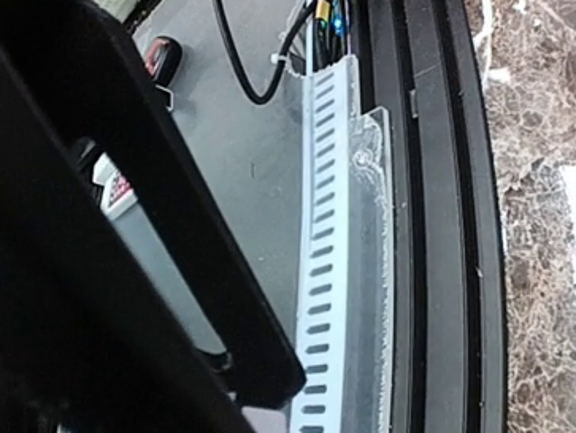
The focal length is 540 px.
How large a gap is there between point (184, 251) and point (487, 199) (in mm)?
179

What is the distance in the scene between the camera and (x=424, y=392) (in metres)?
0.226

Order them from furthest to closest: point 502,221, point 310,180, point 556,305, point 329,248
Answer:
point 310,180 → point 329,248 → point 502,221 → point 556,305

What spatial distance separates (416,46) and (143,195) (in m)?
0.250

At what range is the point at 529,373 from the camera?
192 millimetres

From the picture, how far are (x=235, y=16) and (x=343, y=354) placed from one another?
1.171 ft

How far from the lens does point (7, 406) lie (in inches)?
30.29

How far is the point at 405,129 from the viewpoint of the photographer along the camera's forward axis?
287mm

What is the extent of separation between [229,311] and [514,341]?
152 millimetres

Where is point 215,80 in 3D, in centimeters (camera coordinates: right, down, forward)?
(-6.6, -12.7, 49.1)

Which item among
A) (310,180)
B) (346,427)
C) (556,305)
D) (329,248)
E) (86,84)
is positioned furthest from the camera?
(310,180)

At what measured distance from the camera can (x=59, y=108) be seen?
8.4 centimetres

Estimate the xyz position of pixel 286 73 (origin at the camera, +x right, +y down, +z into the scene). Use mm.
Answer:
(0, -105, 392)

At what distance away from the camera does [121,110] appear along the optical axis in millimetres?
84

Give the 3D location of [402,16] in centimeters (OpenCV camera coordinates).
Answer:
(7.2, -12.2, 31.5)

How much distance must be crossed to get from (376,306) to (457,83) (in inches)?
4.75

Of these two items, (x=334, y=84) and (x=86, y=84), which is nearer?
(x=86, y=84)

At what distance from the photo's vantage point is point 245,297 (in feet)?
0.306

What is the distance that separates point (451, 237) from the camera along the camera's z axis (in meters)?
0.242

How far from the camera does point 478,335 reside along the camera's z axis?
21.6 centimetres

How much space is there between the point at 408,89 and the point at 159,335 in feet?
0.918

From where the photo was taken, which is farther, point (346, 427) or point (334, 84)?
point (334, 84)

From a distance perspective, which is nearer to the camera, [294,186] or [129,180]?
[129,180]
